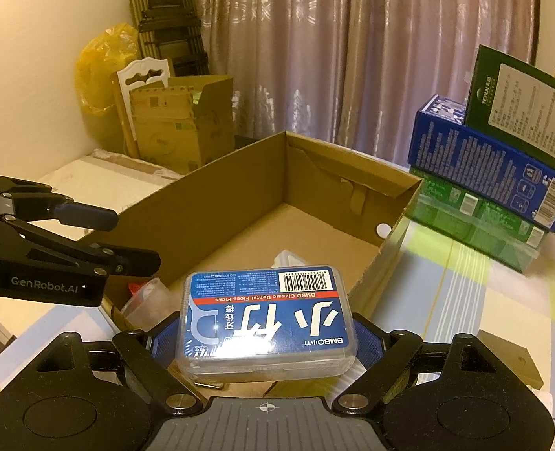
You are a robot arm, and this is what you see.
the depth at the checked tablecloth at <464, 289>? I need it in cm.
35.0 cm or so.

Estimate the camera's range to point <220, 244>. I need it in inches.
That's 15.8 in.

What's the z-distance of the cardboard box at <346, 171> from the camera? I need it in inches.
It's roughly 14.9 in from the lens.

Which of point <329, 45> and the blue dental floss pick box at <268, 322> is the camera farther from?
Point <329, 45>, by depth.

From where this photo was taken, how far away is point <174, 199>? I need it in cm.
Roughly 30.5 cm from the viewpoint.

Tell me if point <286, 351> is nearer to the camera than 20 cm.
yep

